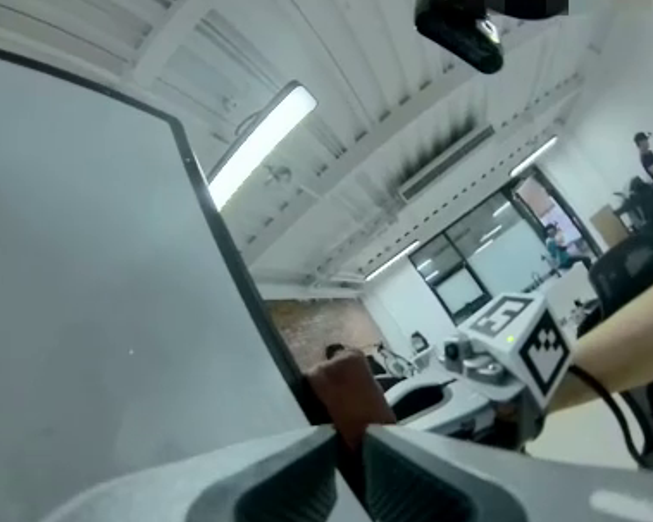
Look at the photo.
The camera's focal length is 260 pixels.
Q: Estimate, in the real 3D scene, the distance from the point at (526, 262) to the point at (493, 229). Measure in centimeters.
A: roughly 76.3 centimeters
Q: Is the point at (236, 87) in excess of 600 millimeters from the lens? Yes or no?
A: yes
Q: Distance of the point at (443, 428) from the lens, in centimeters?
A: roughly 14.2 centimeters
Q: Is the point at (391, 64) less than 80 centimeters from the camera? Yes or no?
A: no
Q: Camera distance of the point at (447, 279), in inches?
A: roughly 164.4 inches
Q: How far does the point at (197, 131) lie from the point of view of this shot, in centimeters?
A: roughly 138.9 centimeters
